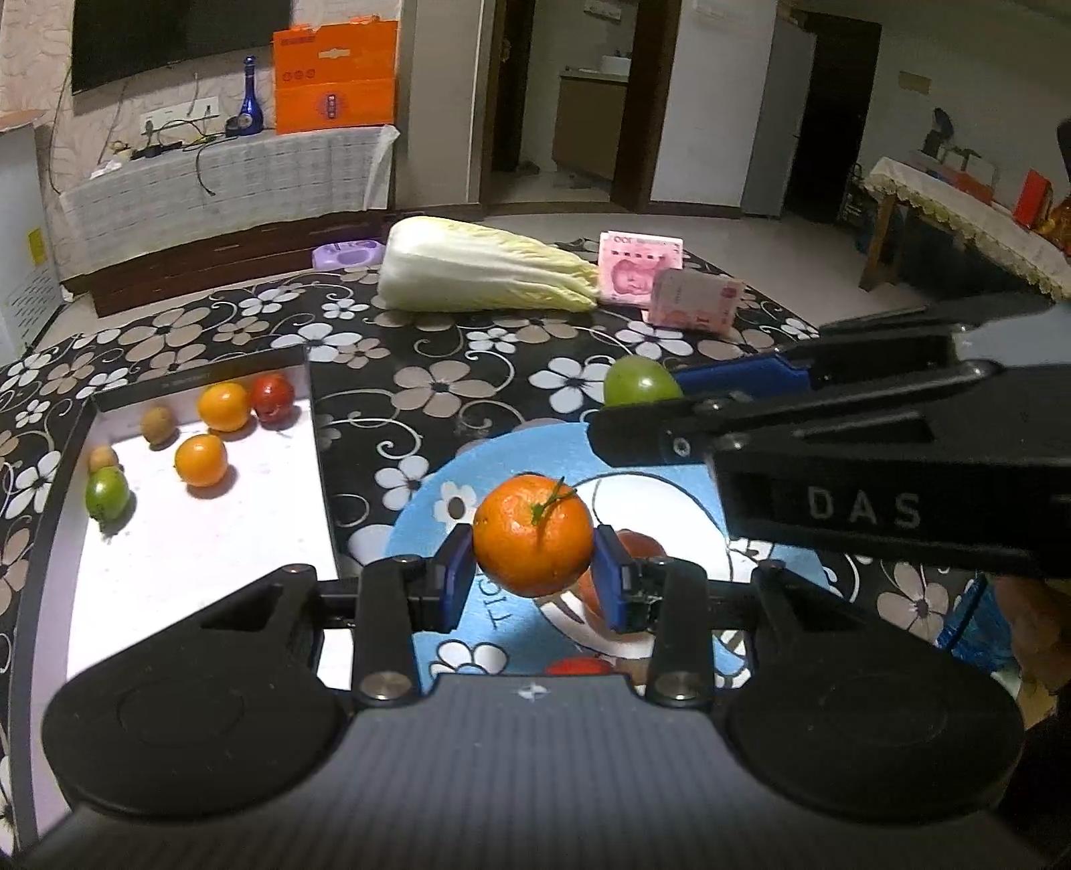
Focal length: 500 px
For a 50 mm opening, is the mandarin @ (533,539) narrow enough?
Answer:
yep
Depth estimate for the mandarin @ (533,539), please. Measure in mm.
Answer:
140
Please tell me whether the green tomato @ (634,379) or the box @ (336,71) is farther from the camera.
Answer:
box
